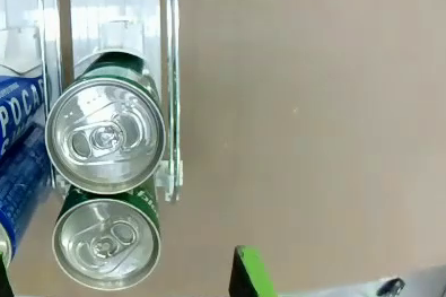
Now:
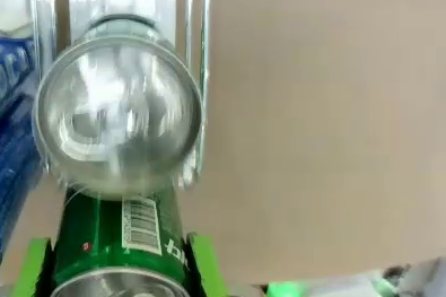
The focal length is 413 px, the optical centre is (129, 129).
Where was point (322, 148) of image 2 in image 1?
[299, 169]
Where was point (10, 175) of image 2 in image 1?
[23, 187]
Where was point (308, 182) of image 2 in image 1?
[288, 200]
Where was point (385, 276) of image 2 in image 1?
[379, 293]
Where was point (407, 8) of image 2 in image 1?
[372, 39]
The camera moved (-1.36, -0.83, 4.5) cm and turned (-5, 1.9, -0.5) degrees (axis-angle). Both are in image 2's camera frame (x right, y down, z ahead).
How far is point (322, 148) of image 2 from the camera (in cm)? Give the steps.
Same point in image 1: (299, 169)
Lens distortion: too large to triangulate
Depth by eye: about 28.4 cm
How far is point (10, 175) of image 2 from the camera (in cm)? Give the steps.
Same point in image 1: (23, 187)
Lens distortion: small
Corrected for the turn = (23, 187) rotated by (5, -1.9, 0.5) degrees = (9, 150)
Disparity in y = 150 - 175 = -25 px
Pixels from centre = 150 - 129 = 21 px
Depth = (focal length * move down - pixels from centre * move ahead) / disparity = (413 * (-0.83) - 21 * 4.5) / (-25) = (-342.79 - 94.5) / (-25) = -437.29 / (-25) = 17.5 cm
